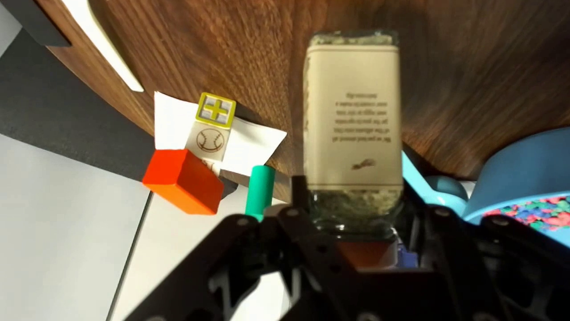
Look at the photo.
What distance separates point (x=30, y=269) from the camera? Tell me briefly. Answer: 1.194 m, roughly.
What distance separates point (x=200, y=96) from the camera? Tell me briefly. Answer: 0.278 m, roughly.
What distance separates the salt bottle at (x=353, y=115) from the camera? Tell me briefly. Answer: 0.140 m, roughly.
